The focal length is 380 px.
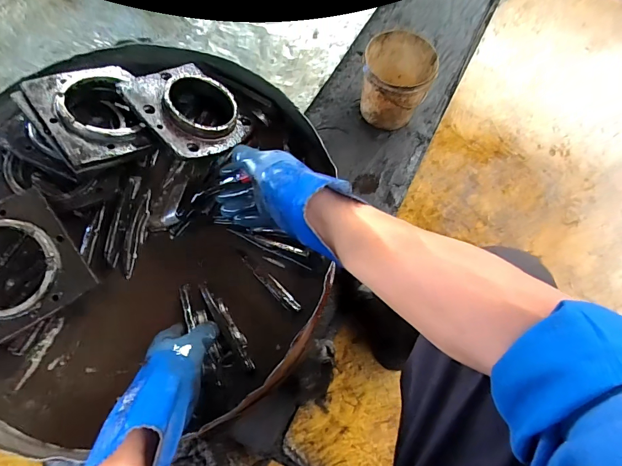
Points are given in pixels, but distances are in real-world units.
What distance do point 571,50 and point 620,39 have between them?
0.466ft

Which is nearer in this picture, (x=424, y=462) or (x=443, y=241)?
(x=443, y=241)

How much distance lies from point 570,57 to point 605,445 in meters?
1.265

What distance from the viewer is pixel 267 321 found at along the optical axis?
51.9 centimetres

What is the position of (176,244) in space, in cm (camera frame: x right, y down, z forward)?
(-19.6, 1.7, 55.2)

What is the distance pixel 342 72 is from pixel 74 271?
852mm

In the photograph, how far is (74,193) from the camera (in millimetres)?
525

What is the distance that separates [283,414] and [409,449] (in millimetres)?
465

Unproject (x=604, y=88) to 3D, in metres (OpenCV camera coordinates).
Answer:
(0.850, -0.418, 1.100)

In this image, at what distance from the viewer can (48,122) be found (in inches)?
18.99

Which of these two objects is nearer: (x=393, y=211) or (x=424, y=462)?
(x=424, y=462)

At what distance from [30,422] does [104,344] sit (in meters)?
0.120

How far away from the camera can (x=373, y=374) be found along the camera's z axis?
0.857 m

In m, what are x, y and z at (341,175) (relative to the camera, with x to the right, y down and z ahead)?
(0.079, -0.149, 0.977)

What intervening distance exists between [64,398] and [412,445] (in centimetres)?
43.4

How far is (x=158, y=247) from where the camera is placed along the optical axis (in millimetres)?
550

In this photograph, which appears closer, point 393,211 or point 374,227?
point 374,227

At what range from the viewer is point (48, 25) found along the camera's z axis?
1087 mm

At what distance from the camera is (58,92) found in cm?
50.1

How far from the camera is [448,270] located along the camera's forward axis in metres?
0.314

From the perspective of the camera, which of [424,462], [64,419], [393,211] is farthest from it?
[393,211]

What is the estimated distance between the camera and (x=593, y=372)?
0.230 m

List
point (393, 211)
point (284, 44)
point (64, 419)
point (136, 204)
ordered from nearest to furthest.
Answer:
point (64, 419) < point (136, 204) < point (393, 211) < point (284, 44)
